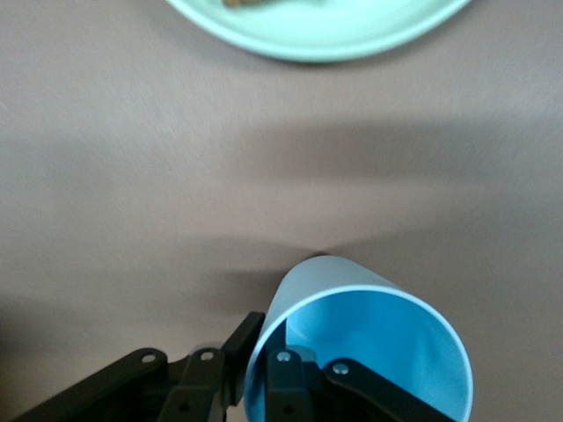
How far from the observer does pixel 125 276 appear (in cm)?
20.9

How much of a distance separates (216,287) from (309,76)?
0.433ft

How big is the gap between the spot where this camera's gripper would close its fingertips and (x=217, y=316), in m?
0.06

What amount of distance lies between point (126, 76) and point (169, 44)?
0.096ft

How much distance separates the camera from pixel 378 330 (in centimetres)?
18.7

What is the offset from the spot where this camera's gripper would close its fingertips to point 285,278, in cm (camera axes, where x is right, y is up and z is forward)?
(1.1, 2.7, 2.5)

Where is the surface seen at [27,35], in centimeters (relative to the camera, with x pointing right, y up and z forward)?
(-13.5, 9.4, 17.8)

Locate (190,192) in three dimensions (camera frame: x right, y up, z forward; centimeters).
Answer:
(-5.4, 1.2, 19.5)

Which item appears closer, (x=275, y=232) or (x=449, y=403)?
(x=449, y=403)

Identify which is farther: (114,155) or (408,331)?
(114,155)

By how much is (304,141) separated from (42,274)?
0.18 metres

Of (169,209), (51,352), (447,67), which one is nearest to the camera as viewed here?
(447,67)

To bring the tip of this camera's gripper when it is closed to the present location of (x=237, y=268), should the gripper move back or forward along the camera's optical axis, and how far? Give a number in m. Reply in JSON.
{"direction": "forward", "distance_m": 0.041}

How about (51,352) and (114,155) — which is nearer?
(114,155)

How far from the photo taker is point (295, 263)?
0.20 m

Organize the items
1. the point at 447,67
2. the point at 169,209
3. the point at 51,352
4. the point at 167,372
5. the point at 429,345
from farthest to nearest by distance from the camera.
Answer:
the point at 51,352, the point at 169,209, the point at 447,67, the point at 429,345, the point at 167,372

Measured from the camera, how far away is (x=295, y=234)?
0.20 m

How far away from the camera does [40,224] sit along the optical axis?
202mm

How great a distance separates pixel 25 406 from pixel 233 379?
212mm

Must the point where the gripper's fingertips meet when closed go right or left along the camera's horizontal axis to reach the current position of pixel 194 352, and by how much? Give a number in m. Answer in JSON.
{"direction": "left", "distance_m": 0.021}

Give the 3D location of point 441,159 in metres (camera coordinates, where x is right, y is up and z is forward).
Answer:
(0.086, 0.030, 0.186)

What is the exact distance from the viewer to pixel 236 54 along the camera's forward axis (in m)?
0.18

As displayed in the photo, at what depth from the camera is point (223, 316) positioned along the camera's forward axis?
0.698 feet

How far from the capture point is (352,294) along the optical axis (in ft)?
0.66

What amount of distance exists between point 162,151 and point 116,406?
0.432 ft

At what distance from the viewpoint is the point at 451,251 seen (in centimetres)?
19.8

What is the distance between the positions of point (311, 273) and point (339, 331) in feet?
0.21
